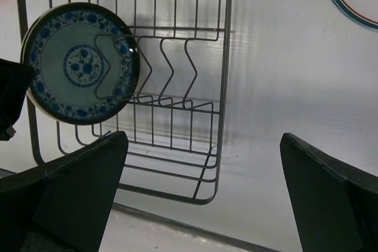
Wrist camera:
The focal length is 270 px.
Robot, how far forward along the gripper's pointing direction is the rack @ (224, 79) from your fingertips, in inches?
7.3 inches
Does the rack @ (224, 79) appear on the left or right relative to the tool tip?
Right
